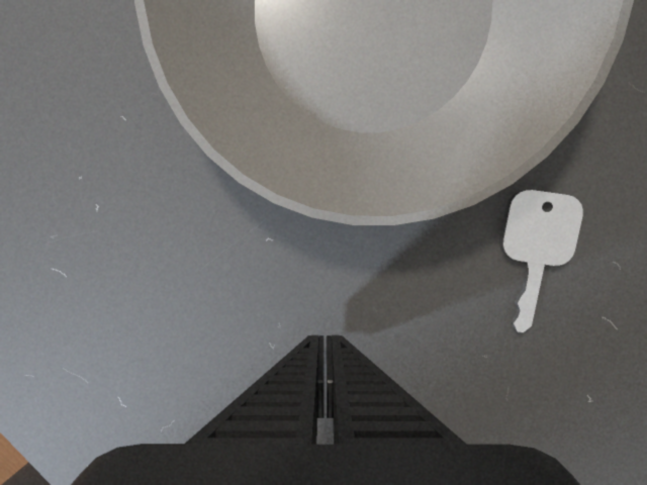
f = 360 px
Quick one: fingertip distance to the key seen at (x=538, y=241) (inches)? 3.5 in
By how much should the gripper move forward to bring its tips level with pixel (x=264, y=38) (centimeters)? 1.3 cm
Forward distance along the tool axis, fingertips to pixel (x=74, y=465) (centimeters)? 1.2 cm
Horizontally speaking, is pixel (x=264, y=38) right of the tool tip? nope
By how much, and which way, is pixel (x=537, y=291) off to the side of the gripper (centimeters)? right: 8.1 cm
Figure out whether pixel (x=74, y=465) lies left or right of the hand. left
